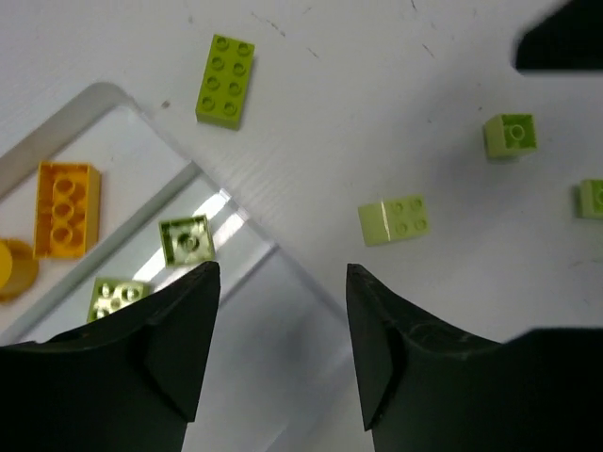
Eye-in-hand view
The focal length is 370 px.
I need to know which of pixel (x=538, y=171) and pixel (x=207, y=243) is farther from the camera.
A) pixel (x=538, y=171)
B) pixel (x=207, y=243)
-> A
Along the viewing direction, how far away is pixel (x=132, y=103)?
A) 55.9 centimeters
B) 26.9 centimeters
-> B
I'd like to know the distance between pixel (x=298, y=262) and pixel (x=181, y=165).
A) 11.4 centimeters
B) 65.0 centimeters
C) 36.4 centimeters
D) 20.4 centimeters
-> A
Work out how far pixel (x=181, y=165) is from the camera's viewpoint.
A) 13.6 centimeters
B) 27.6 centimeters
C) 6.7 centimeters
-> B
